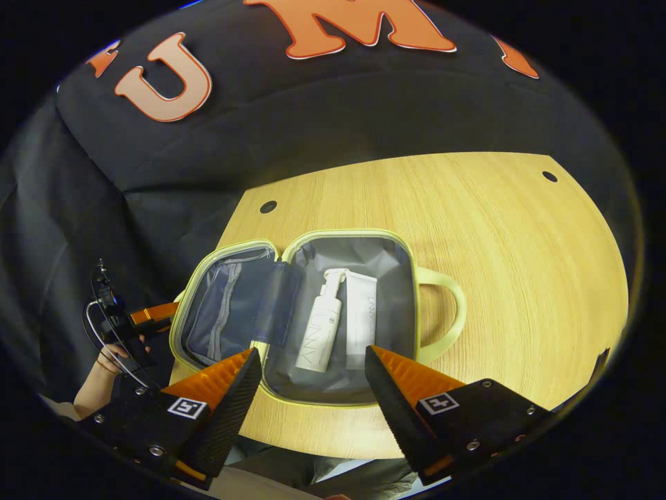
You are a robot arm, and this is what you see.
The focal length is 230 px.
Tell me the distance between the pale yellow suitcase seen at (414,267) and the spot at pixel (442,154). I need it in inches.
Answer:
19.4
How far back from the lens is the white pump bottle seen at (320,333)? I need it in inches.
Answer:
11.6
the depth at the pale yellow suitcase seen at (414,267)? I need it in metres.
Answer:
0.292
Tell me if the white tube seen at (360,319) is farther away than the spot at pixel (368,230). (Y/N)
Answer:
N
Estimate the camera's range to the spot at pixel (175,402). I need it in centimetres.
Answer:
5.6
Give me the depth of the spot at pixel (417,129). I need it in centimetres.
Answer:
45.5
